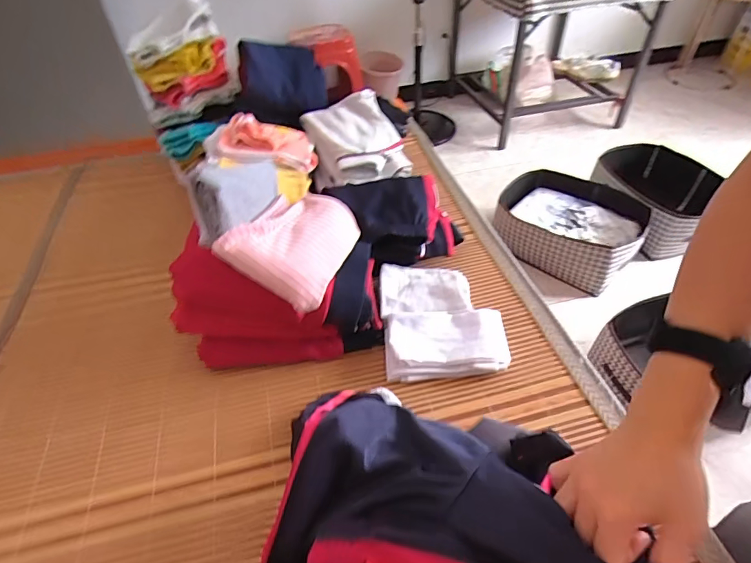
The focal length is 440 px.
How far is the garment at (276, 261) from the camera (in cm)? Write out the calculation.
Endpoints: (218, 238), (318, 308)
Physical size: about 17.7 cm
Size in pixels = sqrt((318 - 218)^2 + (308 - 238)^2) = 122 px
Distance from the camera = focal length * physical size / size in pixels = 440 * 17.7 / 122 = 63.8 cm
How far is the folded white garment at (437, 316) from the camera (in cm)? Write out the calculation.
Endpoints: (383, 323), (503, 323)
Physical size: about 19.3 cm
Size in pixels = 503 - 383 = 120 px
Distance from the camera = focal length * physical size / size in pixels = 440 * 19.3 / 120 = 70.8 cm
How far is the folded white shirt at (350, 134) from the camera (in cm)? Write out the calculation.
Endpoints: (313, 183), (411, 161)
Physical size: about 22.0 cm
Size in pixels = sqrt((411 - 313)^2 + (183 - 161)^2) = 100 px
Distance from the camera = focal length * physical size / size in pixels = 440 * 22.0 / 100 = 96.8 cm
